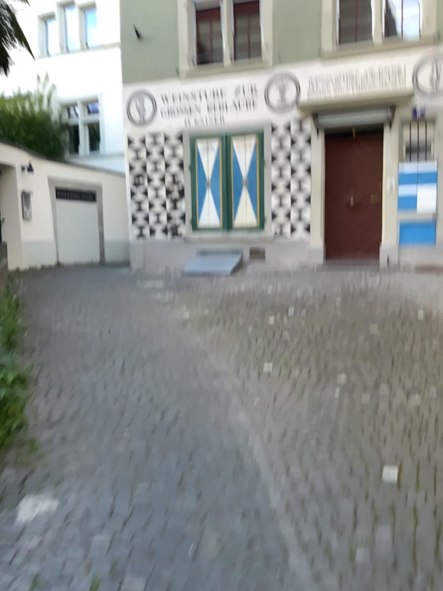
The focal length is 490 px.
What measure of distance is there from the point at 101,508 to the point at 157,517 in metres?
0.24

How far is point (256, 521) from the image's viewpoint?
2.05m

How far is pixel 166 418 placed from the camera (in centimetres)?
300

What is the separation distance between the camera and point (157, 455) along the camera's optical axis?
101 inches

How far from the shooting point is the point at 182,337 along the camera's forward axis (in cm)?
485

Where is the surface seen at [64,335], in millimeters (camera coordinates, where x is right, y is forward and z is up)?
(-1516, 4777, -445)

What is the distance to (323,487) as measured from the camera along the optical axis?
2.29m

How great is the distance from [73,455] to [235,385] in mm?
1370

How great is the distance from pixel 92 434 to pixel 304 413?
1278 millimetres

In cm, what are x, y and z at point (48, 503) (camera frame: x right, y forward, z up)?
(-74, 210, -92)

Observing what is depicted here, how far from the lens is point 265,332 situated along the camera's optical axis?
4906 mm

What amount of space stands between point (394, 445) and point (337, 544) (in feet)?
2.79

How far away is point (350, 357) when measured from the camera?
399 centimetres

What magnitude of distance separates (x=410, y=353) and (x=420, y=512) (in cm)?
213

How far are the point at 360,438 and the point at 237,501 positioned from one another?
862 millimetres

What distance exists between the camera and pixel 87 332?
4906 millimetres

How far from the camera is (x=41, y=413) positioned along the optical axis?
296cm

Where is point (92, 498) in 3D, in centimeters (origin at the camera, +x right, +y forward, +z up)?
(-56, 215, -92)
